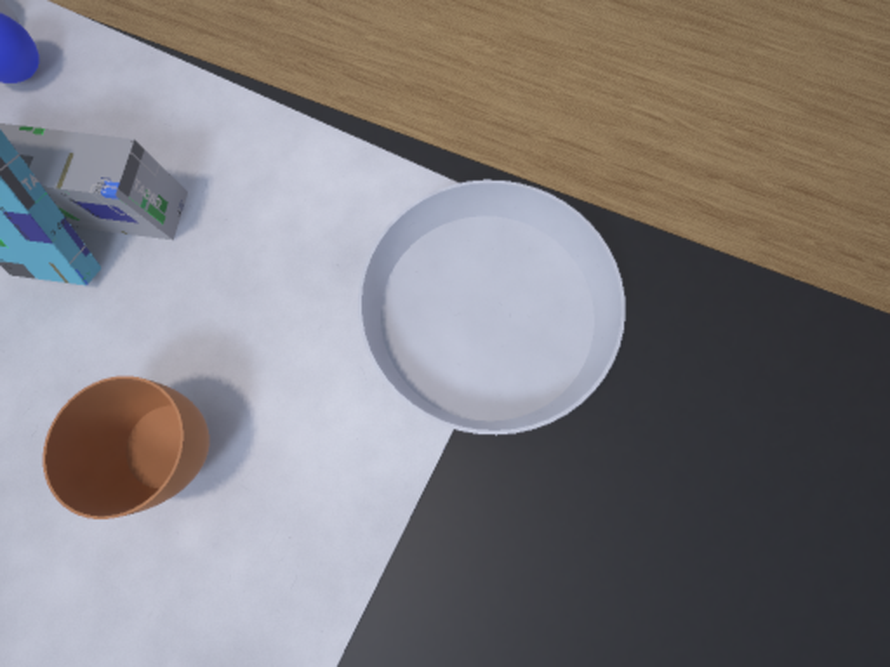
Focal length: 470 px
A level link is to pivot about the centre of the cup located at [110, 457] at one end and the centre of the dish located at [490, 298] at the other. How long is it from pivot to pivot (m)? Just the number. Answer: 0.183
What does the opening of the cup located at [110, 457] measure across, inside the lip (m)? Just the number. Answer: 0.059
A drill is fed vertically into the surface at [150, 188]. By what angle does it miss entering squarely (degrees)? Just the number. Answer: 90
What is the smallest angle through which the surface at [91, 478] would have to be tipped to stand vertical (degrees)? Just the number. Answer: 11
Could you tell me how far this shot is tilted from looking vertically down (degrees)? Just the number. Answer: 14
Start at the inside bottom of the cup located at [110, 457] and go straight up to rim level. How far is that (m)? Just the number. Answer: 0.040
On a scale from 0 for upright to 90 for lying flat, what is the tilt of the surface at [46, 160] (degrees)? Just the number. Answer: 90
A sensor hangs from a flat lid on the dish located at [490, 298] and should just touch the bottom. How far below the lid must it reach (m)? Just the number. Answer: 0.025
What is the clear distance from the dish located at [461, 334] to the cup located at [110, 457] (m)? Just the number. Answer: 0.086
